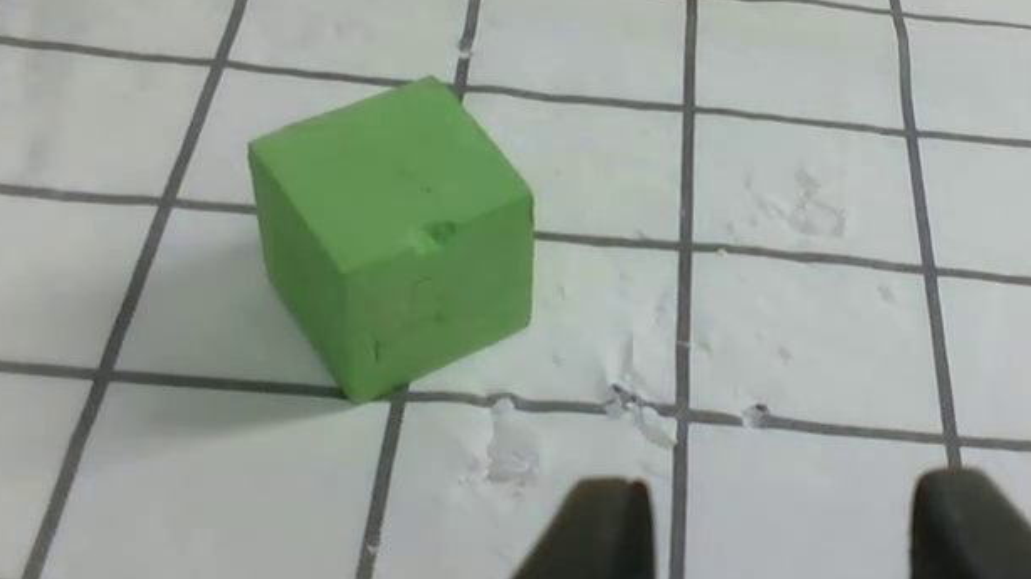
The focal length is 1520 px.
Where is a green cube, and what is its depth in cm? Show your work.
Location: (392, 235)
Endpoints: (339, 108), (459, 360)
Size in pixels = sqrt((459 - 339)^2 + (360 - 108)^2) = 279 px
Physical size ≈ 4.7 cm
Distance = focal length * physical size / size in pixels = 1520 * 4.7 / 279 = 25.6 cm
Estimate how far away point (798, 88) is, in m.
0.33
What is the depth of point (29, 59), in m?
0.30
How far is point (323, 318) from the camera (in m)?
0.25
